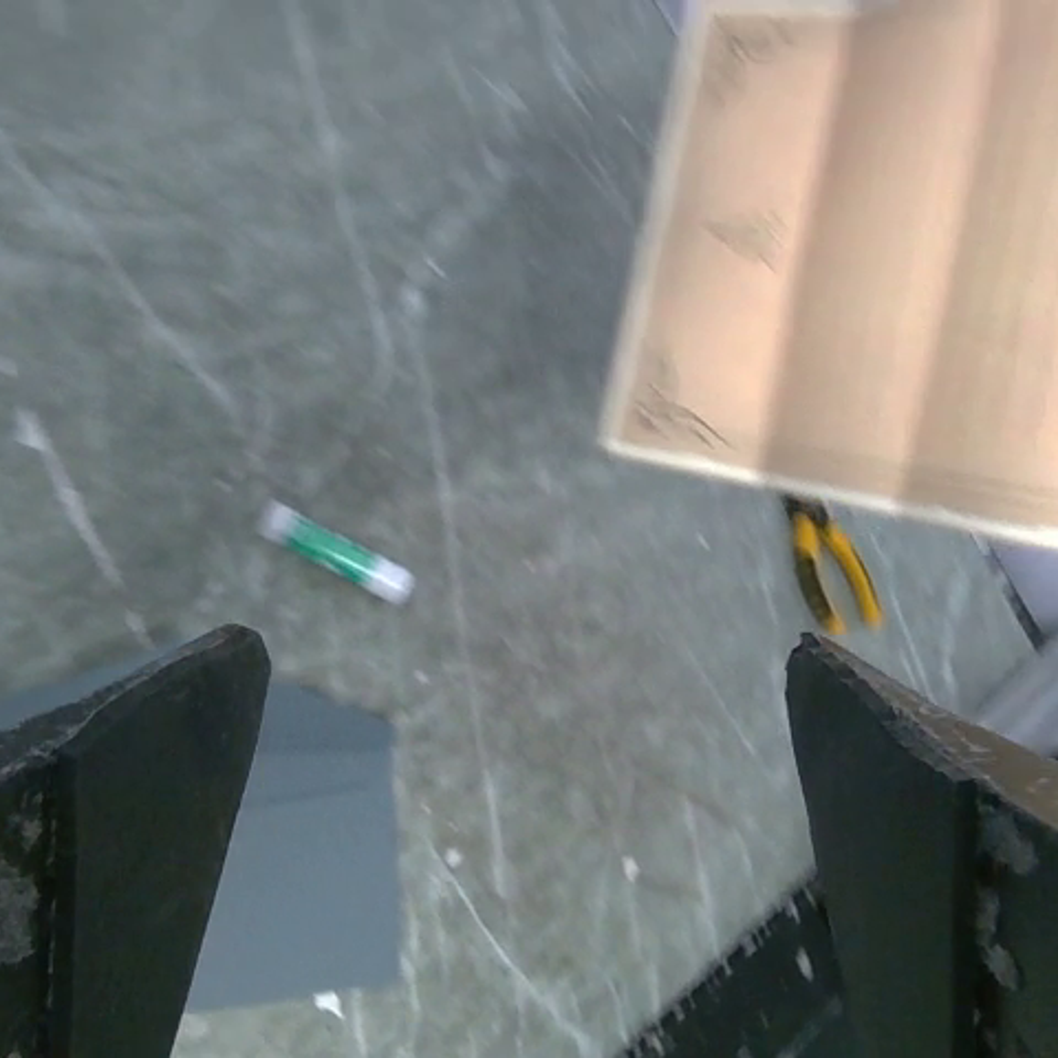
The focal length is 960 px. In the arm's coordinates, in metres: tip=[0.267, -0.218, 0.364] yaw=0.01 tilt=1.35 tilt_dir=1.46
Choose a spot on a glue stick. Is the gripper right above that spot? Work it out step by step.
Glue stick: pixel (327, 549)
Where the gripper would land: (176, 856)
Gap right in the picture ≈ 0.046 m
Gap up in the picture ≈ 0.155 m
Picture right, in the arm's axes = (cos(yaw), sin(yaw)) = (cos(0.01), sin(0.01)) = (1.000, 0.010)
Picture up, in the arm's axes = (-sin(yaw), cos(yaw)) = (-0.010, 1.000)
Move = gap right × picture right + gap up × picture up = 0.046 × (1.000, 0.010) + 0.155 × (-0.010, 1.000) = (0.044, 0.155) m
Target = tip + move = (0.267, -0.218) + (0.044, 0.155) = (0.311, -0.063) m
Distance to move = √(0.044² + 0.155²) = 0.161 m
Lined up (within 0.02 m)? 0.161 ≥ 0.02, so no
